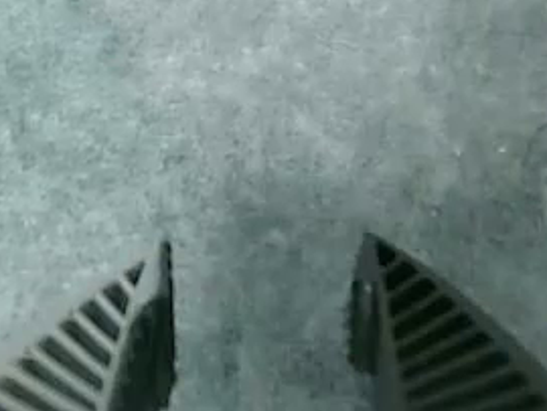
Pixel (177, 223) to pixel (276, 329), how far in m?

0.024

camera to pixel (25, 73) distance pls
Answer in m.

0.159

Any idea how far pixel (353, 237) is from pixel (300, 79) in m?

0.028

